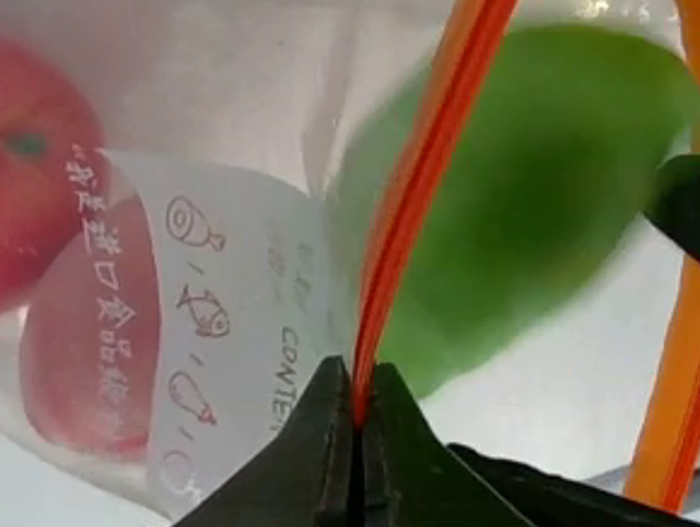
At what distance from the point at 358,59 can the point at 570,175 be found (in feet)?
0.514

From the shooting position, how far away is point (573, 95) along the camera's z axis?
0.563ft

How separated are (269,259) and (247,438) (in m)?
0.035

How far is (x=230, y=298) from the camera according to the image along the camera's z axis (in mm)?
177

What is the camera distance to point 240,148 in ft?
1.043

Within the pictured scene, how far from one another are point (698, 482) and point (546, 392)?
118 mm

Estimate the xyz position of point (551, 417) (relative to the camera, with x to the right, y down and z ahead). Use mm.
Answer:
(91, 69, 423)

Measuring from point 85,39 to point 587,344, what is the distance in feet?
0.805

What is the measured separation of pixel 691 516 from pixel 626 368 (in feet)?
0.357

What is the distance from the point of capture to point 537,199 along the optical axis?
0.173 m

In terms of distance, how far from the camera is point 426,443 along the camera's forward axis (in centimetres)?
10.4

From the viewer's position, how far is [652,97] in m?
0.175

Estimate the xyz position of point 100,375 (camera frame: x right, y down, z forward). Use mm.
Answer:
(-55, 25, 210)

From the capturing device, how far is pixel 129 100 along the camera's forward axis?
0.991 feet

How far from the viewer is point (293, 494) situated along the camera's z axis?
0.294 ft

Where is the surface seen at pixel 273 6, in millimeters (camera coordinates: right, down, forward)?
(-24, -83, 305)

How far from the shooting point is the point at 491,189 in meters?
0.172

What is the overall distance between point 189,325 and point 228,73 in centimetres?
14.8
